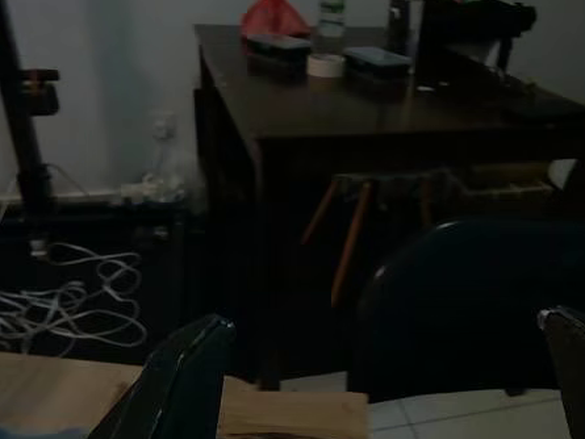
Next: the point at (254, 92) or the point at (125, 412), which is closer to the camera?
The point at (125, 412)
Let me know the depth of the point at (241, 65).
1.167 metres
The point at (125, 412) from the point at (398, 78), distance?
1.078 metres
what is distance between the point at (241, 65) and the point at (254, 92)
0.226 metres
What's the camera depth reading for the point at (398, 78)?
1.081 metres
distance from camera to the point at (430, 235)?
0.510 metres
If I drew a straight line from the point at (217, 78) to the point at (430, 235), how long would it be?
0.727 metres
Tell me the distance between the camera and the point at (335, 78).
1.088 metres
